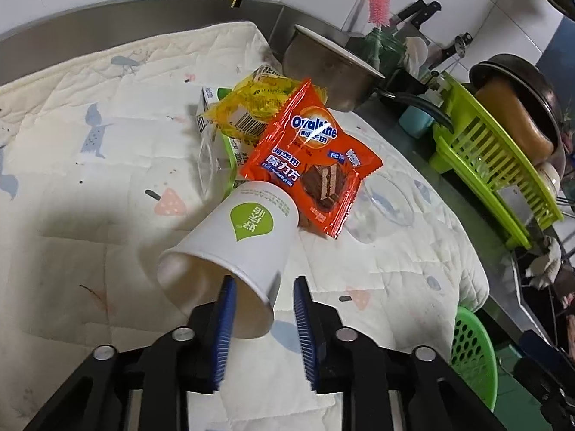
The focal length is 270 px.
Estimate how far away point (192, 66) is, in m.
0.336
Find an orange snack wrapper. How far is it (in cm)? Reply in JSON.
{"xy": [304, 153], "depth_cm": 17.7}
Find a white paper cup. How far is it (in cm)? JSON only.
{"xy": [244, 238], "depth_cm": 12.7}
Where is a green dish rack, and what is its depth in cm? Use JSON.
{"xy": [478, 151], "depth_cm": 38.6}
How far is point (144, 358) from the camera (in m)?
0.065
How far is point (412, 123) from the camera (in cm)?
50.8
